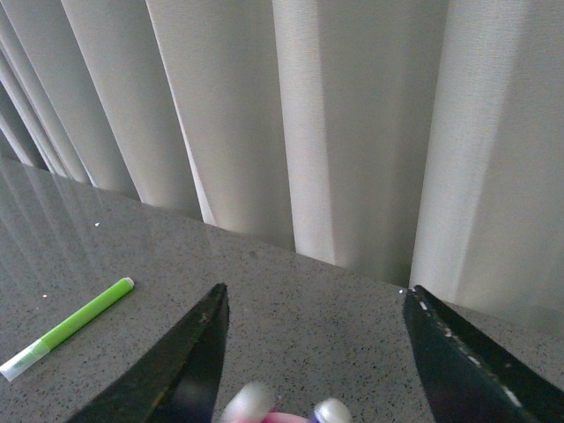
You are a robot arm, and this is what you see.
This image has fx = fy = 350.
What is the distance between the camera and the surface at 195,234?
About 48.5cm.

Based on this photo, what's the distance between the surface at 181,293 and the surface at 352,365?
About 19.9cm.

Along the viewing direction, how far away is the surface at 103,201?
About 60.7cm.

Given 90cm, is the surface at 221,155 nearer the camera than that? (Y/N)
Y.

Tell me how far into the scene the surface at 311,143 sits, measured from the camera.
About 31.5cm.

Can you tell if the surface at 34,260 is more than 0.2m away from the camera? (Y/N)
Y.

